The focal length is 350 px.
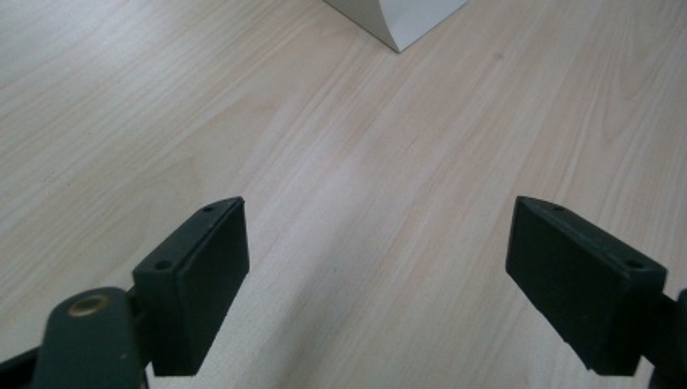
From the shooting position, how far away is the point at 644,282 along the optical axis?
0.202 feet

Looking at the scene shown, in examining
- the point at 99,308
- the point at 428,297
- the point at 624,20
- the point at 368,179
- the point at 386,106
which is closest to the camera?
the point at 99,308

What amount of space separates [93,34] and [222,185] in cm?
13.3

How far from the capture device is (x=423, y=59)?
220 millimetres

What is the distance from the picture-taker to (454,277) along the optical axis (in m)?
0.16

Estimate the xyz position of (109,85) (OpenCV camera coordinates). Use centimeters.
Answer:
(-13.1, -6.1, 19.5)

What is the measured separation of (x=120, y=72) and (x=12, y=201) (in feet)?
0.28

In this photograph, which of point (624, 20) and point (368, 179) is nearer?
point (368, 179)

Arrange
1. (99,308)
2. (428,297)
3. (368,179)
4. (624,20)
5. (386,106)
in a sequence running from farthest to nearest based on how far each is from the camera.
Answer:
(624,20) → (386,106) → (368,179) → (428,297) → (99,308)

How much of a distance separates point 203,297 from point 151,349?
1.3cm

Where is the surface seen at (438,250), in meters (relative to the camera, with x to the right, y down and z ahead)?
(0.045, 0.027, 0.168)

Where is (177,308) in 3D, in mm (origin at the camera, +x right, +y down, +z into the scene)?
(-31, 21, 65)

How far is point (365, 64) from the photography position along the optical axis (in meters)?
0.21

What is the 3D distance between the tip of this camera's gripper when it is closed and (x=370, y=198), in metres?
0.06

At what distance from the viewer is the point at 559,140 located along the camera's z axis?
20.1 cm

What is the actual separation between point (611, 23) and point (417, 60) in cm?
15.1

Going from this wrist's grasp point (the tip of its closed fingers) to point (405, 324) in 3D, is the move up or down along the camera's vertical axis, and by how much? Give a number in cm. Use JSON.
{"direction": "down", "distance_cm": 4.9}

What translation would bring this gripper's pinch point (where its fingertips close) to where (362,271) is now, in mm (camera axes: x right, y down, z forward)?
(-1, 28, 48)

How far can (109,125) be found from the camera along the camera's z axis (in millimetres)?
184

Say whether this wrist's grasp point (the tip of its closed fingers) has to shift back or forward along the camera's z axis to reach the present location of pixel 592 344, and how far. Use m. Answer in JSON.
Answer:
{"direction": "back", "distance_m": 0.044}

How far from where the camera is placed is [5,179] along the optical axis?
0.549 ft

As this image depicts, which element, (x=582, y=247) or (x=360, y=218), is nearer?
(x=582, y=247)

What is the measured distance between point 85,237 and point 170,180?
44mm

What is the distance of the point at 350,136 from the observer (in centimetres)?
19.1

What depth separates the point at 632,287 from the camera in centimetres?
6.2

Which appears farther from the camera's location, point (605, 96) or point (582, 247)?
point (605, 96)
